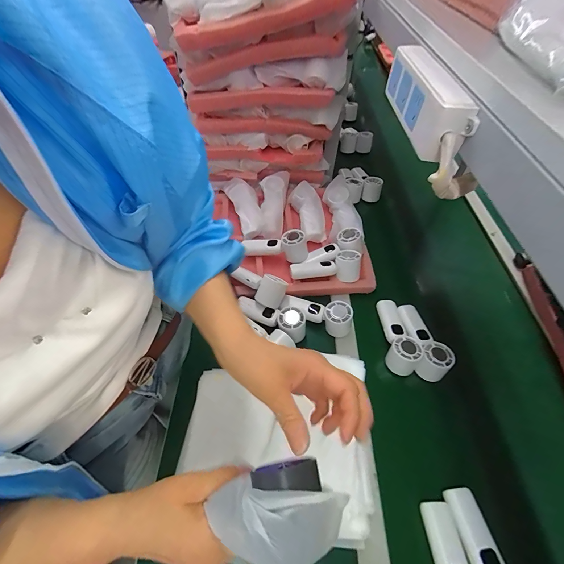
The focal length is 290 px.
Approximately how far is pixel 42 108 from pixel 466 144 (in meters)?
0.313

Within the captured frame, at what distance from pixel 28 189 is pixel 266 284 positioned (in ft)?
1.485

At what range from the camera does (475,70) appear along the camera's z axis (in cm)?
24.8

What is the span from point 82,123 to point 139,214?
0.064 metres

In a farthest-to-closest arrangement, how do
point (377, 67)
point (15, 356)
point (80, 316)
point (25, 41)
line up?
1. point (377, 67)
2. point (80, 316)
3. point (15, 356)
4. point (25, 41)

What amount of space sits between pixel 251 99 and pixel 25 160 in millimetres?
614

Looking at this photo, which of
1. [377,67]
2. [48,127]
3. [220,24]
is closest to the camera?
[48,127]

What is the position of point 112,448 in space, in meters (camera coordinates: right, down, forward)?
(-0.261, 0.256, 0.443)

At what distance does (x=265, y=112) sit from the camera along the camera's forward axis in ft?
2.201

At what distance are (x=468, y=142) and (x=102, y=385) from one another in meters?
0.448

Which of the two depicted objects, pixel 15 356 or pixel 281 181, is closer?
pixel 15 356

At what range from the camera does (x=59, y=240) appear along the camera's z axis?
0.194 m

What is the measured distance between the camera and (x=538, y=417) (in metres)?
0.534

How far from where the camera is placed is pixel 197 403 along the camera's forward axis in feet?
1.671

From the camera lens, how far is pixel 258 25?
51.3 cm

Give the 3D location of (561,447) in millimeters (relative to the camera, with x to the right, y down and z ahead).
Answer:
(482, 286, 496)

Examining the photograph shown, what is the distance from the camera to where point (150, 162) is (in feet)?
0.647

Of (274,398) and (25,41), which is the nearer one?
(25,41)

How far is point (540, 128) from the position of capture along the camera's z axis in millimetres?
184

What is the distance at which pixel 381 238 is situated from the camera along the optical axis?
837 millimetres

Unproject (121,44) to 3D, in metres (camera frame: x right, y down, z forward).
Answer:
(-0.099, -0.147, 0.178)

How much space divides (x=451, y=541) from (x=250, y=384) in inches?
15.07

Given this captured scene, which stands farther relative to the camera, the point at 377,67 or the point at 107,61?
the point at 377,67
